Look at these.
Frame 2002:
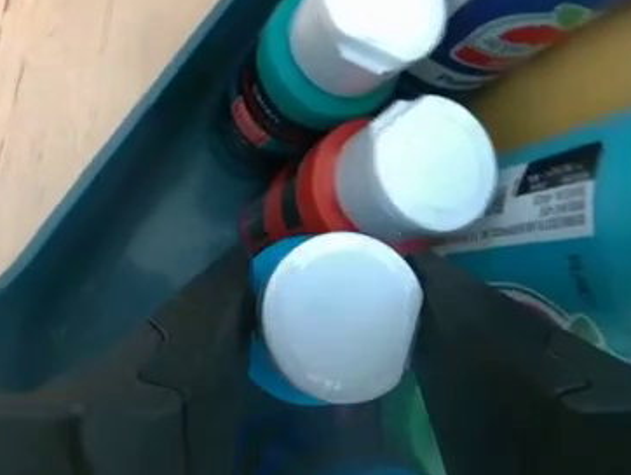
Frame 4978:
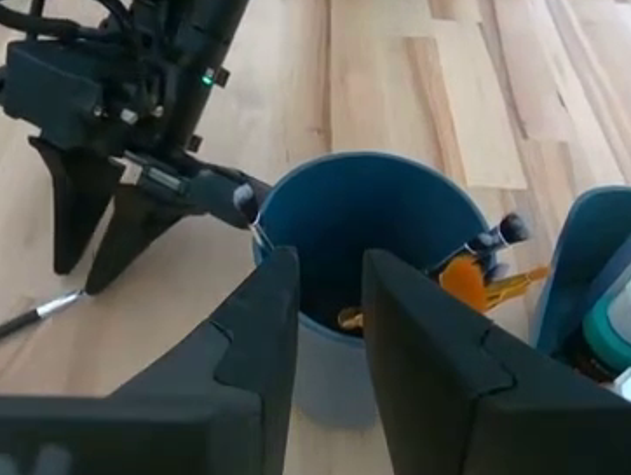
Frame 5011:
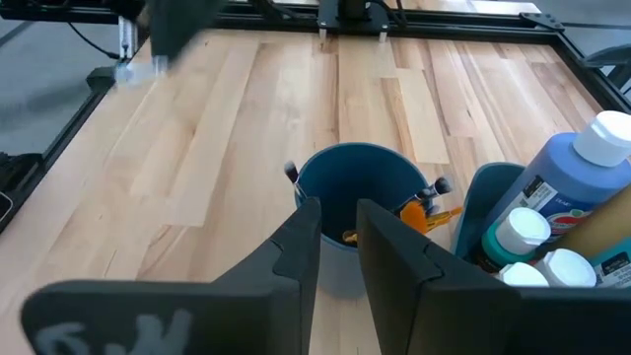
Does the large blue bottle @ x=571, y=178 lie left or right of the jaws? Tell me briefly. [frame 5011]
My answer: right.

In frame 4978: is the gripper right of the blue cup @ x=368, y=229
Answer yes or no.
No.

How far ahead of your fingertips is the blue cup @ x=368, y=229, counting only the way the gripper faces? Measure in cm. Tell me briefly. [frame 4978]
12.8 cm ahead.

